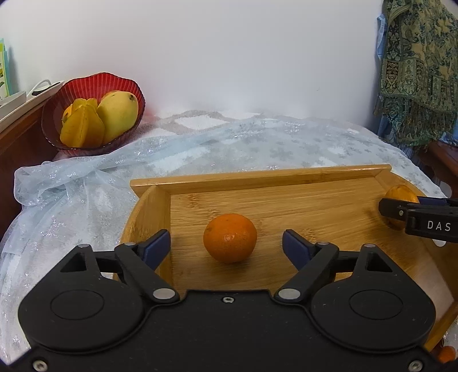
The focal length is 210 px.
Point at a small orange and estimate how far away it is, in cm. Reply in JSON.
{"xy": [229, 235], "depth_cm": 15.0}
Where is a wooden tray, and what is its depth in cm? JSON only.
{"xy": [331, 204], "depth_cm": 22.5}
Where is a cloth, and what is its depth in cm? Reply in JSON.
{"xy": [75, 200], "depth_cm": 21.5}
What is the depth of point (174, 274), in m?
0.155
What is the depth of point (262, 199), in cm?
22.8
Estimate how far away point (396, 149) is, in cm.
43.0
